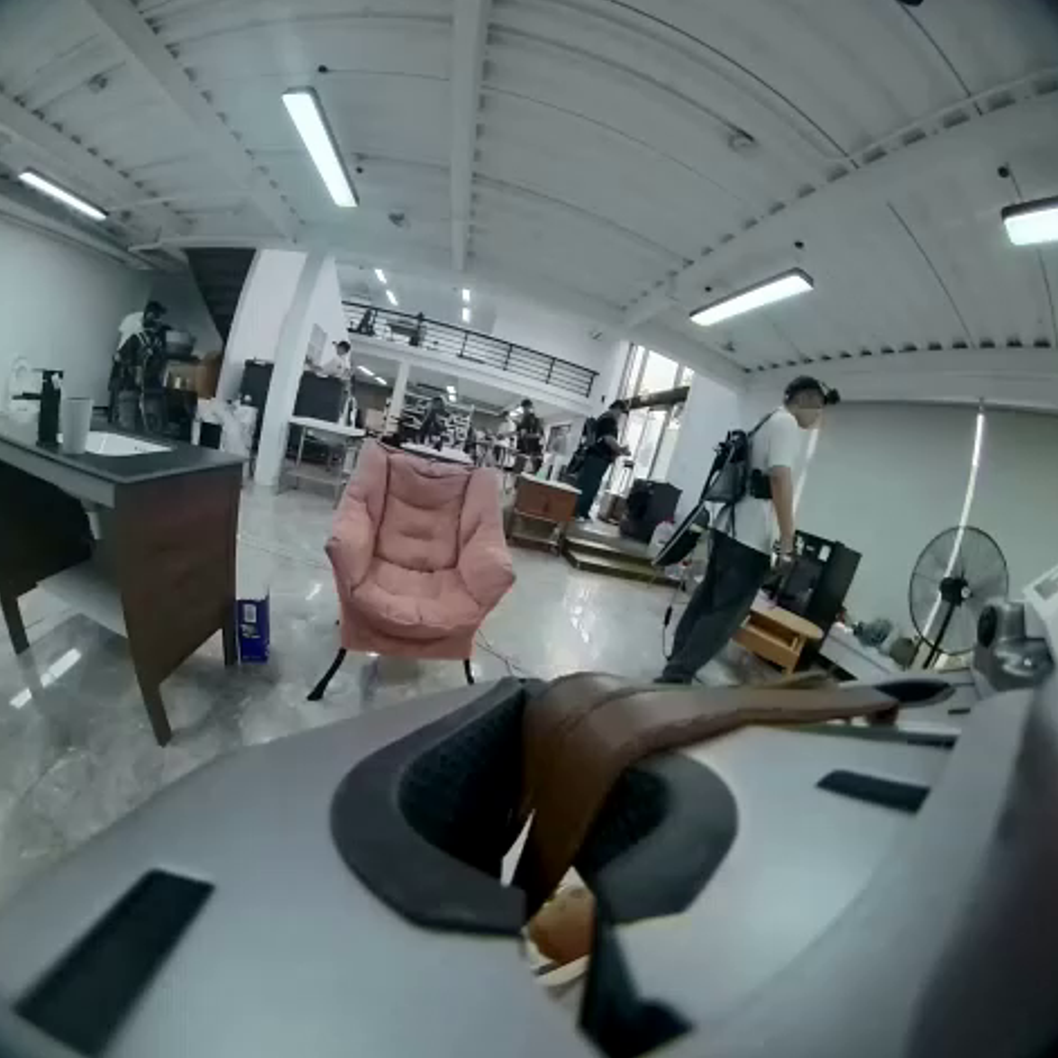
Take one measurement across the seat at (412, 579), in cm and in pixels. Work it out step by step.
Real size ≈ 52.9 cm
Endpoints: (332, 570), (506, 590)
Apparent size = √((506 − 332)² + (590 − 570)²) = 175 px
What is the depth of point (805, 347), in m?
2.508
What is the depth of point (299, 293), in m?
2.767
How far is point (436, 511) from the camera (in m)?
1.445
